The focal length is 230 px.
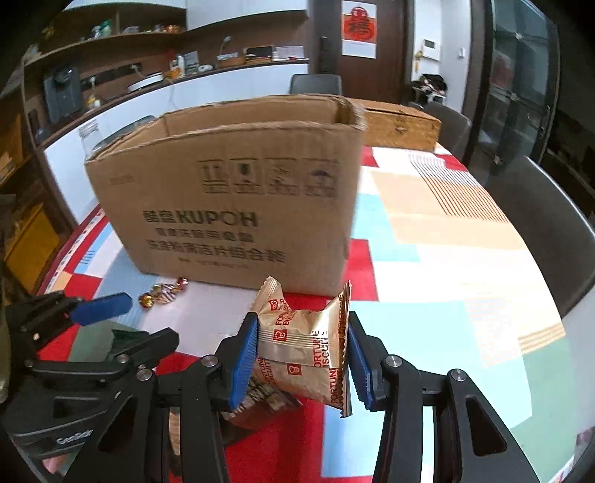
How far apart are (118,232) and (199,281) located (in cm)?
10.5

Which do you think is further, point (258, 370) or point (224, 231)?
point (224, 231)

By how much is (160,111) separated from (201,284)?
1476 mm

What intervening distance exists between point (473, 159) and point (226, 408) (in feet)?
6.947

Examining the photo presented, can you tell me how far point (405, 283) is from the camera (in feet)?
0.720

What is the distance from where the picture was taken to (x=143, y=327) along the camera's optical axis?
18.7 cm

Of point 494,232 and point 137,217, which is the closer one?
point 137,217

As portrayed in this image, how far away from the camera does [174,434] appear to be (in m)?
0.110

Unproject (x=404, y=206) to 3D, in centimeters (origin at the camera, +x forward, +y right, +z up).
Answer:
(31.2, 15.3, 7.5)

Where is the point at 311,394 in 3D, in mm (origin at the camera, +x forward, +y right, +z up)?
(99, 5, -68)

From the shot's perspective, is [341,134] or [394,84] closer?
[341,134]

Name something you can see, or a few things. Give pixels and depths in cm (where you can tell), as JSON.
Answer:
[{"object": "white counter", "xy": [148, 100], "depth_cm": 89.7}, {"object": "red-and-white poster", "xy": [359, 27]}, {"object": "worktop", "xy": [446, 230], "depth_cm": 27.4}]

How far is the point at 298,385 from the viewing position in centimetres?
10.0

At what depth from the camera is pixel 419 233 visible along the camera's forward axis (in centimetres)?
27.0

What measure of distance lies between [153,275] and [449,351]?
12.81 inches

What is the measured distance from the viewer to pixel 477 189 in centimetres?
35.8

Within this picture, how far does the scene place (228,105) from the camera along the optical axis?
0.211m

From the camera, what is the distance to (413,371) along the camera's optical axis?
0.217ft
